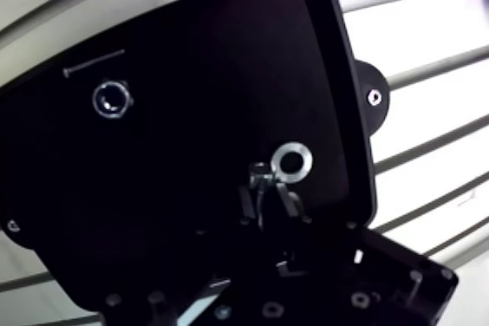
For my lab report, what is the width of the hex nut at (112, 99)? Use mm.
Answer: About 20 mm.
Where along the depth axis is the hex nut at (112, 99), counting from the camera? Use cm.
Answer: Its depth is about 15.1 cm.
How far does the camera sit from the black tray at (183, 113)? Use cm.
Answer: Its depth is about 15.8 cm.
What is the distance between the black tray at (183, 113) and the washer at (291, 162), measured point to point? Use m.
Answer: I get 0.063 m.
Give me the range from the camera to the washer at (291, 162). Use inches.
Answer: Looks like 6.8 in.
